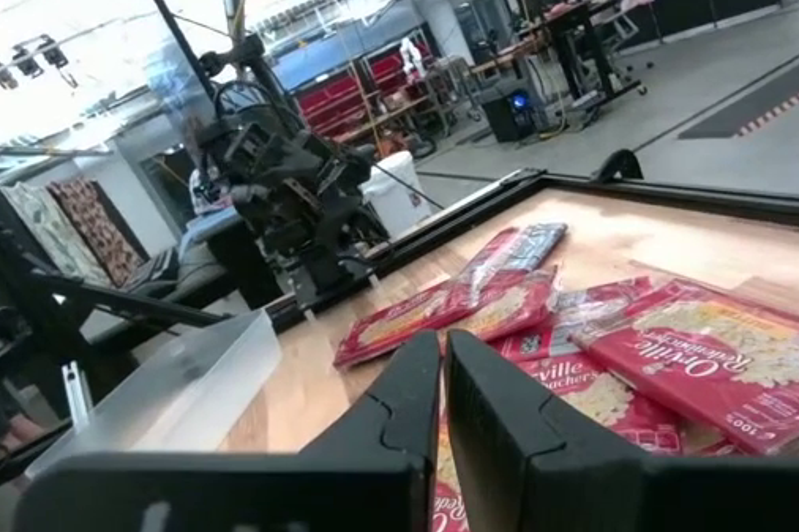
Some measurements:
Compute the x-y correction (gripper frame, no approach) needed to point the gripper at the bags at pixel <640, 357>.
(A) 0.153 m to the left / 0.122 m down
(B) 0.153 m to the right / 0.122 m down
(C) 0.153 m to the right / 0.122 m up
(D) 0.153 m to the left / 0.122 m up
B
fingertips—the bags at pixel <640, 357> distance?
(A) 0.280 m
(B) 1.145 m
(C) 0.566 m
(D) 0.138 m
A
